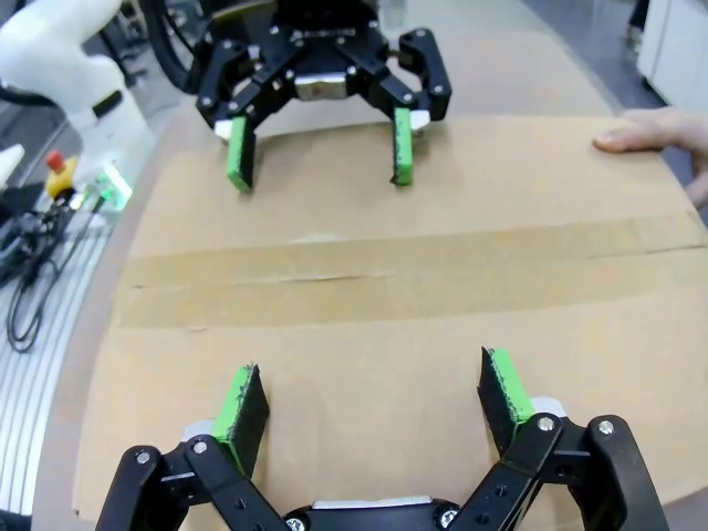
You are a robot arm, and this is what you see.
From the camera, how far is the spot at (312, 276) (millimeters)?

It's 178 millimeters away.

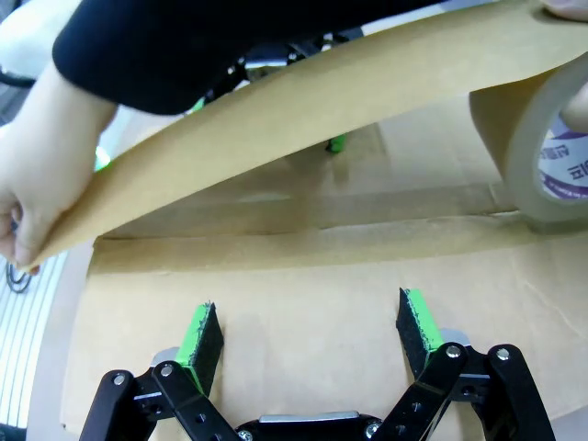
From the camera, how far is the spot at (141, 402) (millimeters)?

It's 83 millimeters away.

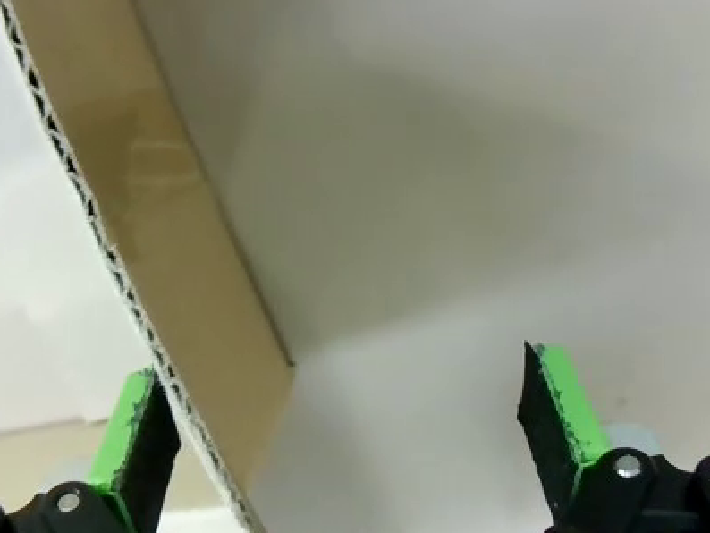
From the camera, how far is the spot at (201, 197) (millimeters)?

It's 266 millimeters away.

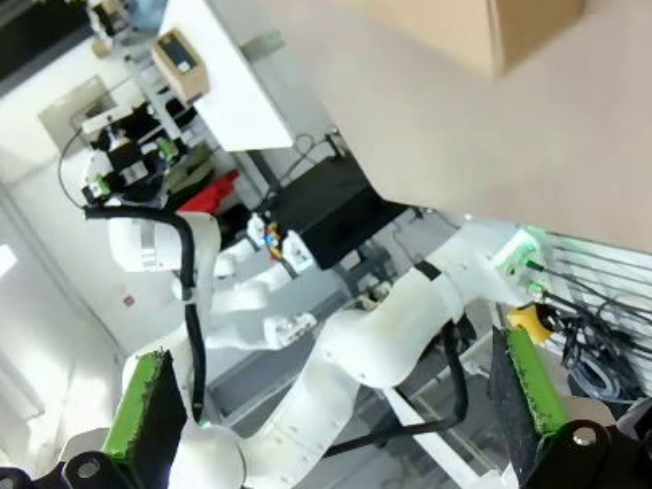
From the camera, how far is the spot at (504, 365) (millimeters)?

It's 123 millimeters away.

